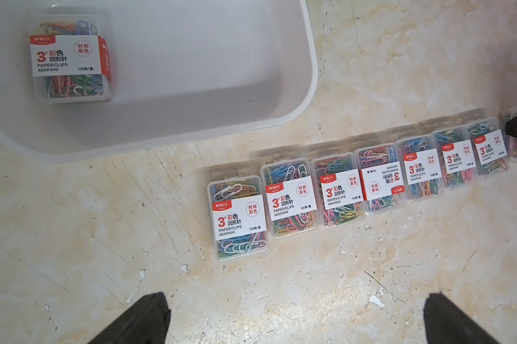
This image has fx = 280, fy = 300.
the storage box @ (190,24) lateral side vs the fingertips: Left.
the storage box @ (190,24) forward offset from the jaw tips along the approach axis: 0.24 meters.
the storage box @ (190,24) height off gripper centerline, wrist view: 0.07 meters up.
